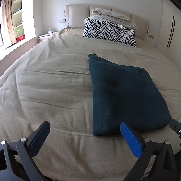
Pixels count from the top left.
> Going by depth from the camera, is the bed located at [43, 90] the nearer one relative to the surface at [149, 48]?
yes
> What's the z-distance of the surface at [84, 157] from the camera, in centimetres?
That's 12.4 cm.
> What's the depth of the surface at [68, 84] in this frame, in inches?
I'd say 10.0 in.
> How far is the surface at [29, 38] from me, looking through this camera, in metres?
It's roughly 1.290 m from the lens.
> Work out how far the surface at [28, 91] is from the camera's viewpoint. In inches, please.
Around 8.6 in.
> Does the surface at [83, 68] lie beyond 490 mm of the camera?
no
